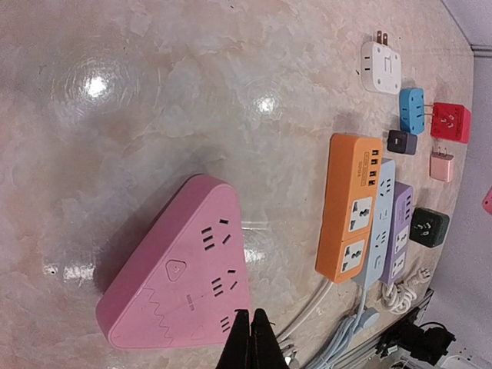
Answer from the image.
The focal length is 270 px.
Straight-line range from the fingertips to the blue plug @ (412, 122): 0.337 m.
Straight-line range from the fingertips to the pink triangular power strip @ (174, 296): 0.087 m.
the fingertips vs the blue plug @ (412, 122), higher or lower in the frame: Lower.
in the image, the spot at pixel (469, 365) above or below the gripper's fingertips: Below.
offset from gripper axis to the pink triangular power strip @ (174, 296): 0.048 m left, 0.050 m down.
